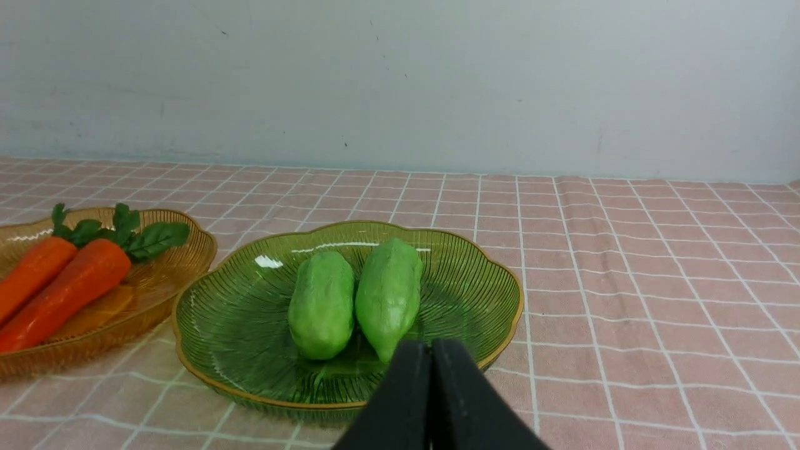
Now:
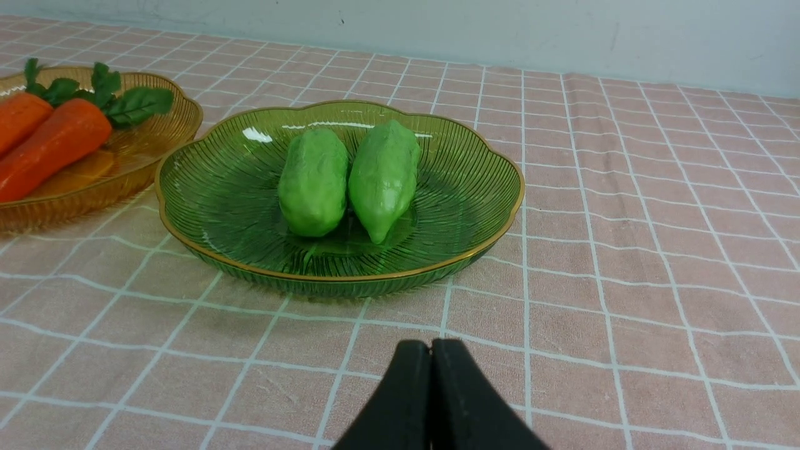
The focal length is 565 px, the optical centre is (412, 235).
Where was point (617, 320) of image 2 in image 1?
[626, 427]
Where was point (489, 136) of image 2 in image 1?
[489, 243]
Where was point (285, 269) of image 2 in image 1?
[296, 394]
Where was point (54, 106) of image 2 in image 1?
[78, 247]
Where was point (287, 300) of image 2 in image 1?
[299, 427]
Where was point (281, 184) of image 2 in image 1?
[291, 310]
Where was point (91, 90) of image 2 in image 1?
[112, 228]
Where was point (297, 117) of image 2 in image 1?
[305, 240]
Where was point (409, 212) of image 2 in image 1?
[415, 326]
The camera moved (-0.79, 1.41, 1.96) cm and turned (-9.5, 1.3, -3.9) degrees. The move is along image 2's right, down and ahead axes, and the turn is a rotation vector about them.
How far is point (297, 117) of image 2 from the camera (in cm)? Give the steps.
Match in image 1: (305, 240)
Lens distortion: small
With the camera's turn undone = (305, 240) rotated by (9.5, -1.3, 3.9) degrees = (293, 138)
Parallax in y = 138 − 117 = 21 px
Pixels from centre = 138 − 235 = -97 px
Depth = (focal length × move down − pixels from centre × move ahead) ÷ parallax = (565 × 1.41 − (-97) × 1.96) ÷ 21 = (796.65 − (-190.12)) ÷ 21 = 986.77 ÷ 21 = 47.0 cm
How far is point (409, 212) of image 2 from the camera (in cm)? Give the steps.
Match in image 1: (415, 326)
Lens distortion: small
With the camera's turn undone = (415, 326) rotated by (9.5, -1.3, 3.9) degrees = (399, 231)
Parallax in y = 231 − 212 = 19 px
Pixels from centre = 231 − 235 = -4 px
Depth = (focal length × move down − pixels from centre × move ahead) ÷ parallax = (565 × 1.41 − (-4) × 1.96) ÷ 19 = (796.65 − (-7.84)) ÷ 19 = 804.49 ÷ 19 = 42.3 cm
